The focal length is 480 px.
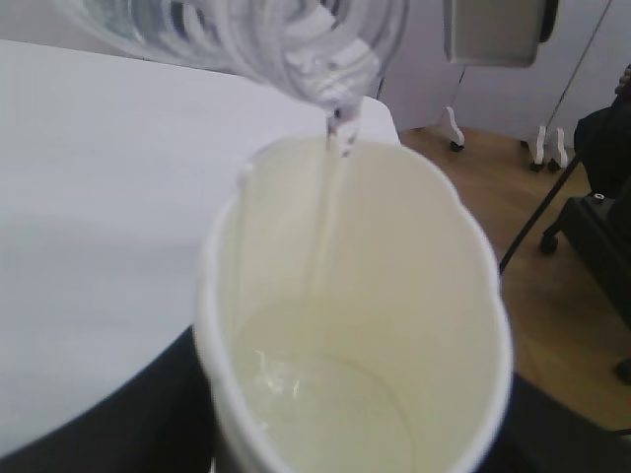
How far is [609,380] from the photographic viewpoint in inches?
43.95

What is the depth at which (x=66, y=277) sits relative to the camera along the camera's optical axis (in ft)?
0.855

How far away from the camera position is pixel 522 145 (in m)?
2.003

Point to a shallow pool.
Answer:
[326,395]

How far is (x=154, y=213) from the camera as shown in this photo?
1.025ft

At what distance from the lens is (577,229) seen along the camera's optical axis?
0.354 meters

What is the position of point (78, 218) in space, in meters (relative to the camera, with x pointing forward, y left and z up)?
(0.296, 0.144, 0.001)

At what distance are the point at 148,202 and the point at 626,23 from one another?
1.966 m

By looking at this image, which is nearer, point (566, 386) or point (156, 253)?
point (156, 253)

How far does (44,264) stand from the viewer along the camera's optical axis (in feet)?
0.867

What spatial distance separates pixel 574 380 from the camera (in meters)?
1.096

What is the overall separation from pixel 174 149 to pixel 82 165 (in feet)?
0.214

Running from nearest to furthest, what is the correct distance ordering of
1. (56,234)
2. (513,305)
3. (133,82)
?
1. (56,234)
2. (133,82)
3. (513,305)

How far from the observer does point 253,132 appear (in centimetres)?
41.3

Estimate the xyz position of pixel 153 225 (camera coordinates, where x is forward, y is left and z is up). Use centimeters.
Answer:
(30.3, 10.1, -0.3)

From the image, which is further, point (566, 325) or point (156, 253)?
point (566, 325)

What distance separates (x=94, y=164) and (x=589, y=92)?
6.587 ft

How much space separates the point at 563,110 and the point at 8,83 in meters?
1.990
